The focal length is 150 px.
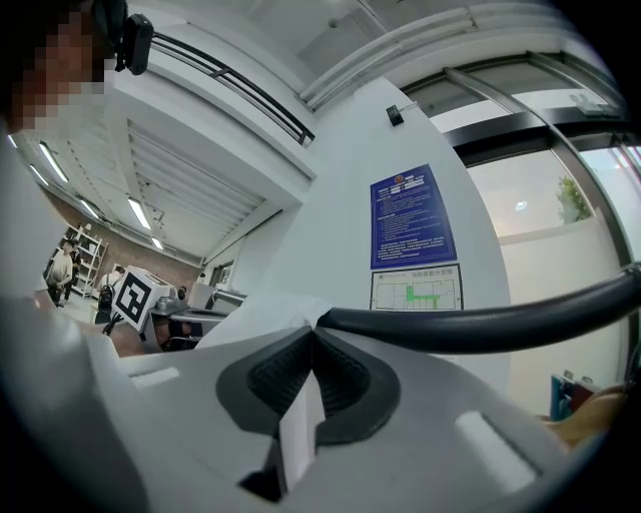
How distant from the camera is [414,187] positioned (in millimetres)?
547

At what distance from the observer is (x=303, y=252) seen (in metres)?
0.937

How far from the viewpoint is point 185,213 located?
82.71 inches

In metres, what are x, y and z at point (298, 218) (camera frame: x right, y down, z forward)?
(-0.150, -0.271, 1.160)

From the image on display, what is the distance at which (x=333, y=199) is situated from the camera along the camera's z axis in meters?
0.934

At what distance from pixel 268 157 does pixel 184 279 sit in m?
6.096

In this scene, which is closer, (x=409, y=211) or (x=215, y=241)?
(x=409, y=211)

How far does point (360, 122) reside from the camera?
1.105m

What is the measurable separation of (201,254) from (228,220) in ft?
11.253

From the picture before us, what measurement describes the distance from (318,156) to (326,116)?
1355mm

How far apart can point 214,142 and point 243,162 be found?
24.2 centimetres

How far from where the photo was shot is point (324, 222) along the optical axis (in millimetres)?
905

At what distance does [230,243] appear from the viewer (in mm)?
2480

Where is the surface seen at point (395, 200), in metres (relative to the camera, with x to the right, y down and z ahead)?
(0.332, -0.227, 0.594)

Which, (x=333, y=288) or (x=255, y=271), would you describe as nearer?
(x=333, y=288)

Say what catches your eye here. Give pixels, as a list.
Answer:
- rail [480,326]

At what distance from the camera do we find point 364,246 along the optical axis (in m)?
0.632

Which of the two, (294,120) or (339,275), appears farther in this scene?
(294,120)
